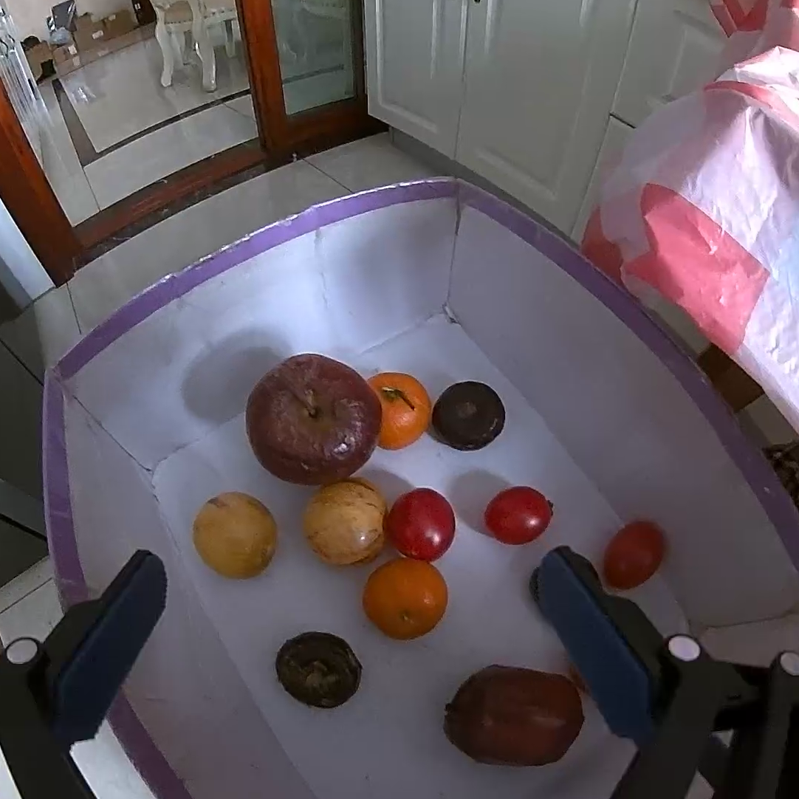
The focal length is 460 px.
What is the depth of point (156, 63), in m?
1.985
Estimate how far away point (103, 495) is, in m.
0.184
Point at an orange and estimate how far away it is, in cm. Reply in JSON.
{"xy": [402, 592], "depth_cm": 19.7}
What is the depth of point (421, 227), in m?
0.239
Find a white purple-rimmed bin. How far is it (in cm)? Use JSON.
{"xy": [436, 282], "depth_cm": 28.2}
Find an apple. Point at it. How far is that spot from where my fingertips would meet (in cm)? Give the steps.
Where the fingertips would meet: at (354, 546), depth ≈ 13.1 cm
Apple: at (312, 416), depth ≈ 19.6 cm
Ahead = object depth - fingertip depth = 19.6 - 13.1 = 6.5 cm
Right of the fingertips ≈ -1.8 cm
Down from the fingertips ≈ -4.0 cm
Distance = √(ahead² + right² + down²) = √(6.5² + (-1.8)² + (-4.0)²) = 7.8 cm
